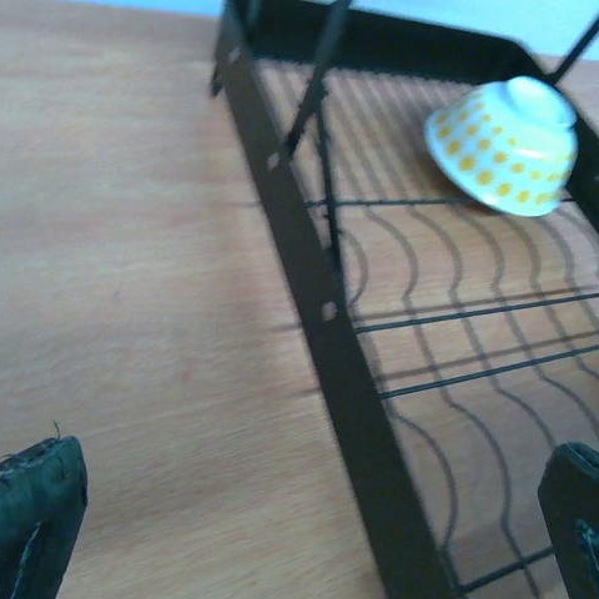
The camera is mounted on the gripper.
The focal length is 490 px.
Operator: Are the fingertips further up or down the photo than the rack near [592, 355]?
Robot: Down
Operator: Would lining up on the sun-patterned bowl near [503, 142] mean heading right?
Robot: Yes
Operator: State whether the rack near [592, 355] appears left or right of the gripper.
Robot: Right
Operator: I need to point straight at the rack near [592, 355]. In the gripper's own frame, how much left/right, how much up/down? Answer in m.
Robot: Right by 0.189 m and down by 0.109 m
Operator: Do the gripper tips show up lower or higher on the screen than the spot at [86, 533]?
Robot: Higher
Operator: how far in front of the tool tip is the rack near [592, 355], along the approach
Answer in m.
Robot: 0.212 m
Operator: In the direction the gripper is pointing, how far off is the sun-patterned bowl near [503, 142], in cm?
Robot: 28.4 cm
